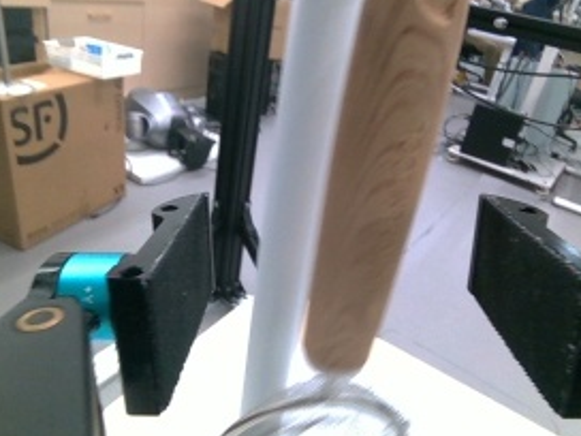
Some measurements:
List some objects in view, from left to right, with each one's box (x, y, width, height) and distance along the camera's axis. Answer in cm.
1. white plastic basket: [45, 36, 98, 43], 161.1 cm
2. wooden drawer cabinet: [47, 0, 96, 47], 254.5 cm

